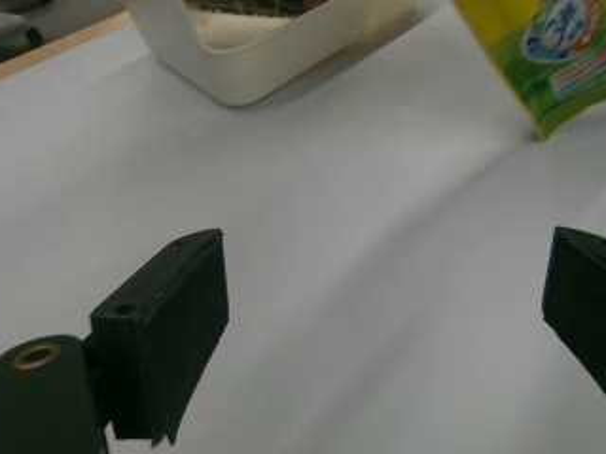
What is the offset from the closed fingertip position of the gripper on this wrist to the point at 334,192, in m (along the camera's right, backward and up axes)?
(-0.002, -0.133, 0.027)

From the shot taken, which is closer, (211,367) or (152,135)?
(211,367)

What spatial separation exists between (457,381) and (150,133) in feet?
0.813

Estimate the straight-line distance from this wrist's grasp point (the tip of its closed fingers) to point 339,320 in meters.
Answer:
0.094

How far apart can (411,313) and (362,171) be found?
0.096m

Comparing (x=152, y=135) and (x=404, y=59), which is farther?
(x=404, y=59)

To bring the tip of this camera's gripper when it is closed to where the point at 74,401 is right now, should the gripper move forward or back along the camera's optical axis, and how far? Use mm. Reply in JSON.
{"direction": "back", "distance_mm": 56}

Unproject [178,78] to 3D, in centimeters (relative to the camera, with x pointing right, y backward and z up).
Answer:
(-9.6, -32.9, 11.6)

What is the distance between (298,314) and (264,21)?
0.916 ft

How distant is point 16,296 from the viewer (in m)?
0.226

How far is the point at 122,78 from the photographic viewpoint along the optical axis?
33.6cm

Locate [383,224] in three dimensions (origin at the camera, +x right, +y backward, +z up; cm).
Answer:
(4.6, -22.7, 0.2)

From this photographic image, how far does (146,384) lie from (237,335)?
0.134 metres

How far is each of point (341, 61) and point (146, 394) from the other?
30.5 centimetres

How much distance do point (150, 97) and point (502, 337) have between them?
0.945ft

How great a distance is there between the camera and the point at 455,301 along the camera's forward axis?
195 millimetres

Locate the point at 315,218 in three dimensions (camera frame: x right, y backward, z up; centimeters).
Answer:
(0.8, -23.5, 0.5)

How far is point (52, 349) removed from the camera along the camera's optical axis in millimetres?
67

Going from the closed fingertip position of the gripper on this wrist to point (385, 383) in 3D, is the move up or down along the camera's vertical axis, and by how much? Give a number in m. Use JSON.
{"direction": "down", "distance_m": 0.062}

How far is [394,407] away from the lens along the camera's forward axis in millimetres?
171

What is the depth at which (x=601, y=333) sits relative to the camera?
75 mm

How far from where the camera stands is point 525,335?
0.594 feet

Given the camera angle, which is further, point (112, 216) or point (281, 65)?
point (281, 65)

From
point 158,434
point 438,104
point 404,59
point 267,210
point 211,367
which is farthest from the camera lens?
point 404,59

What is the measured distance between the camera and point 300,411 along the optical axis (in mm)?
175

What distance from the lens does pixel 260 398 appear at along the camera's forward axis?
0.180 meters

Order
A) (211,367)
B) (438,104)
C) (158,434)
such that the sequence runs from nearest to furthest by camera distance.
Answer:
1. (158,434)
2. (211,367)
3. (438,104)
